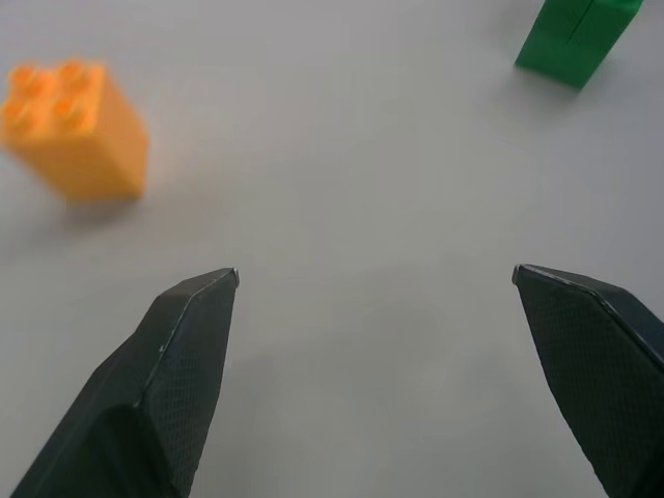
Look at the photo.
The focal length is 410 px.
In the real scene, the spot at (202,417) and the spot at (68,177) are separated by 112 mm, point to point.
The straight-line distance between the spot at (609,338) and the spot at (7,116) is 167 mm.
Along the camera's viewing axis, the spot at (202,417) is 74 mm out.
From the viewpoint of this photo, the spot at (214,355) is 81 mm away.
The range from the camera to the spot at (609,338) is 67 mm.
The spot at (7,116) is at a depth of 125 mm.
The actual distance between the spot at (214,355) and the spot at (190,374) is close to 13 mm.
